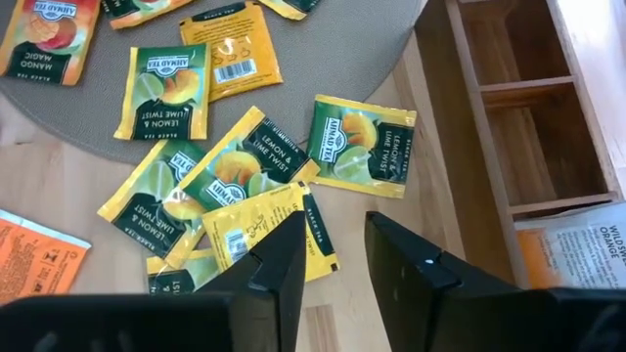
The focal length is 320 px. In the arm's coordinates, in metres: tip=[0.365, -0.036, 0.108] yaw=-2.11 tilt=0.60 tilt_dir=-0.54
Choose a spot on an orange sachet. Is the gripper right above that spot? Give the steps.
Orange sachet: at (42, 253)
Going straight down, the gripper lands at: (327, 242)
Gap right in the picture ~ -0.187 m
Gap up in the picture ~ -0.008 m
Picture right, in the arm's axes = (cos(yaw), sin(yaw)) = (cos(-2.11), sin(-2.11)) = (-0.513, -0.858)
Picture up, in the arm's axes = (-sin(yaw), cos(yaw)) = (0.858, -0.513)
Move = gap right * picture right + gap up * picture up = -0.187 * (-0.513, -0.858) + (-0.008) * (0.858, -0.513) = (0.089, 0.165) m
Goal = tip + move = (0.365, -0.036) + (0.089, 0.165) = (0.454, 0.129) m
Distance to move = sqrt(0.089**2 + 0.165**2) = 0.187 m
Lined up (within 0.02 m)? 0.187 >= 0.02, so no
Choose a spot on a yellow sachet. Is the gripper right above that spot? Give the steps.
Yellow sachet: at (229, 27)
Going straight down, the gripper lands at: (327, 242)
Gap right in the picture ~ -0.074 m
Gap up in the picture ~ 0.162 m
Picture right, in the arm's axes = (cos(yaw), sin(yaw)) = (cos(-2.11), sin(-2.11)) = (-0.513, -0.858)
Picture up, in the arm's axes = (-sin(yaw), cos(yaw)) = (0.858, -0.513)
Move = gap right * picture right + gap up * picture up = -0.074 * (-0.513, -0.858) + 0.162 * (0.858, -0.513) = (0.177, -0.020) m
Goal = tip + move = (0.365, -0.036) + (0.177, -0.020) = (0.542, -0.056) m
Distance to move = sqrt(0.177**2 + (-0.020)**2) = 0.178 m
Lined up (within 0.02 m)? 0.178 >= 0.02, so no
